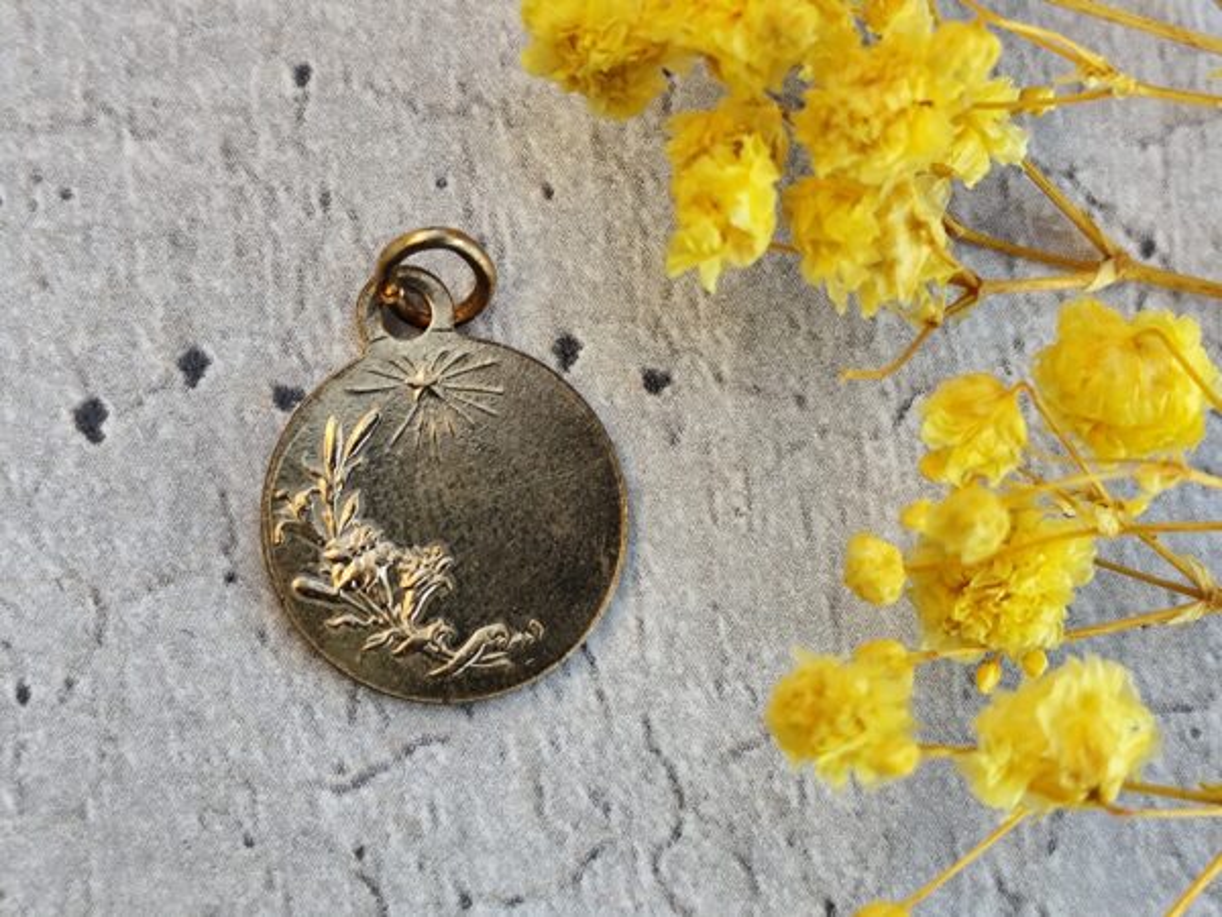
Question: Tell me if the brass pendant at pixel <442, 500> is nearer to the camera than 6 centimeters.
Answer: no

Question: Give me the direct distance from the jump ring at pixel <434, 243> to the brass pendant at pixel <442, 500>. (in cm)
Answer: Roughly 1.3 centimeters in a straight line.

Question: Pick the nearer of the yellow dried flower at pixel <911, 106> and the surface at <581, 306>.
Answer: Looks like the yellow dried flower at pixel <911, 106>.

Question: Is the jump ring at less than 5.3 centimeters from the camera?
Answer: no

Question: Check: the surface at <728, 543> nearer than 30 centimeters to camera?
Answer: yes

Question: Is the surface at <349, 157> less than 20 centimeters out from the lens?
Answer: yes

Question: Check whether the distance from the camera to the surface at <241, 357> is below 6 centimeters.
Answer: no

